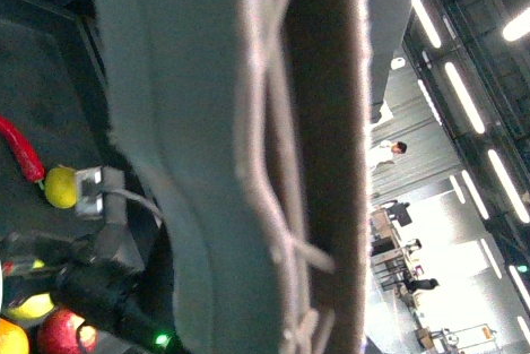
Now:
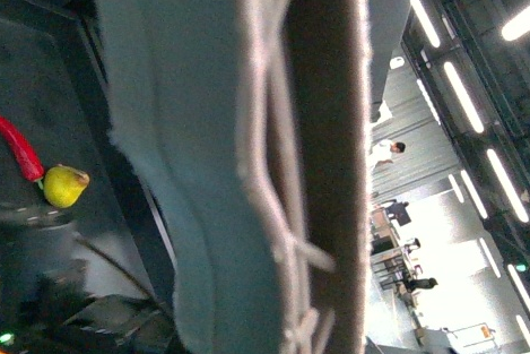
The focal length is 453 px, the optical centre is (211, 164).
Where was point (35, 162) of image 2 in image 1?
[36, 163]
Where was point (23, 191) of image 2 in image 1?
[24, 192]
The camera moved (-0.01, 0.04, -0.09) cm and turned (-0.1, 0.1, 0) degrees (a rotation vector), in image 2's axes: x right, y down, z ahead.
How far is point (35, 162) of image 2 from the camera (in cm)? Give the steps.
Same point in image 1: (36, 163)
Lens distortion: small
Corrected for the turn = (36, 163) rotated by (0.1, -0.1, 0) degrees = (35, 162)
Disparity in x = 35 - 35 = 0 px, too small to triangulate
Estimated depth: about 70.5 cm
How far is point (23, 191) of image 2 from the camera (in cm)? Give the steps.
Same point in image 1: (24, 192)
Lens distortion: small
Corrected for the turn = (24, 192) rotated by (0.1, -0.1, 0) degrees = (23, 191)
Disparity in x = 23 - 23 = 0 px, too small to triangulate
Estimated depth: about 69.2 cm
